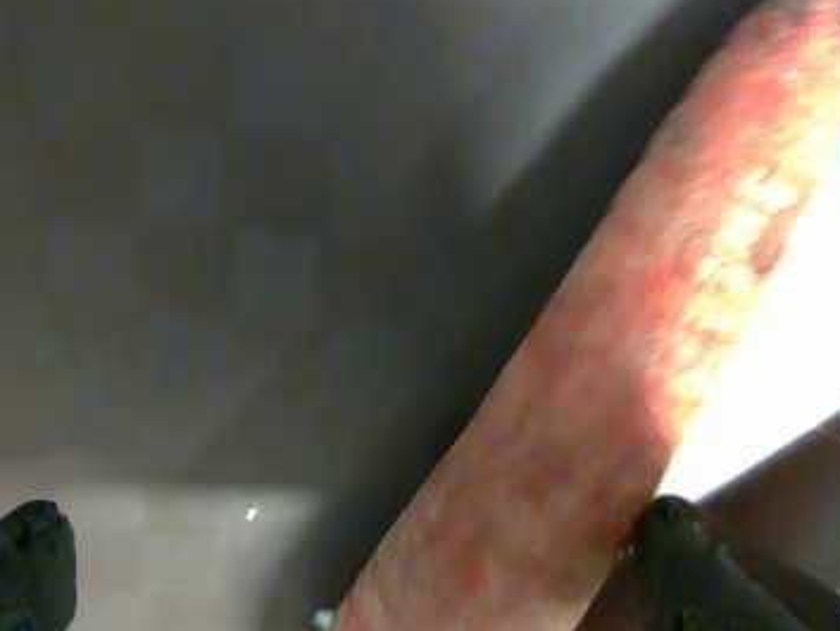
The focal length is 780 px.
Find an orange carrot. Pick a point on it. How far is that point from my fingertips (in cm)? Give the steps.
Where the fingertips would meet: at (339, 538), depth ≈ 9.5 cm
Orange carrot: at (491, 563), depth ≈ 9.2 cm
Forward = object depth - fingertip depth = 9.2 - 9.5 = -0.3 cm
Right of the fingertips ≈ 1.8 cm
Down from the fingertips ≈ 0.2 cm
Total distance = sqrt(forward^2 + right^2 + down^2) = sqrt((-0.3)^2 + 1.8^2 + 0.2^2) = 1.8 cm
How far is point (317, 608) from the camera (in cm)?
12.1
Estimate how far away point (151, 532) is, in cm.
11.9
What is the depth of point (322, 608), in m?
0.12
